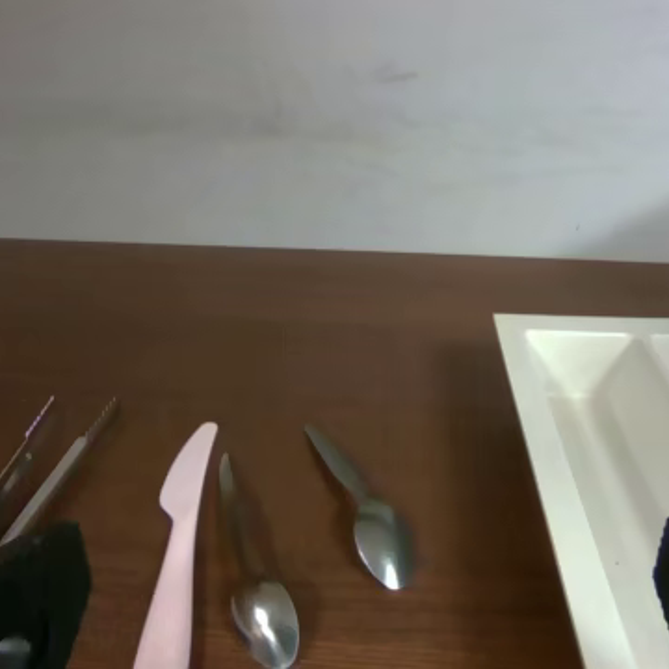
Depth to the knife at (181, 539), please. Tell me briefly.
Maybe 11.9in.
Sideways distance, fingertips to the knife at (181, 539)? Tell me briefly.
3.9in left, more or less.
